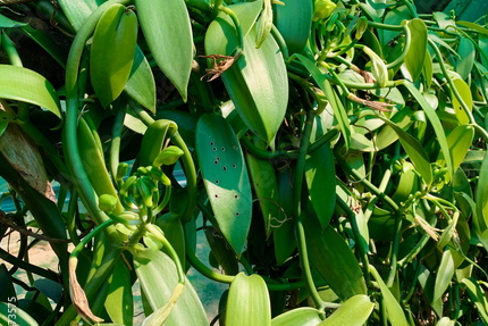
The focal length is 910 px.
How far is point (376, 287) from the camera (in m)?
1.044
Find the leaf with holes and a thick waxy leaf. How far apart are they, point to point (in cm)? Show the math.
Leaf with holes: at (225, 177), depth ≈ 90.9 cm
Thick waxy leaf: at (179, 318), depth ≈ 80.7 cm
Gap across the image ≈ 13.3 cm
Depth gap = 90.9 - 80.7 = 10.2 cm
Distance = √(gap across the image² + depth gap²) = √(13.3² + 10.2²) = 16.8 cm
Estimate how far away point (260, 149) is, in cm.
98.4
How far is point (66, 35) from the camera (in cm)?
89.2
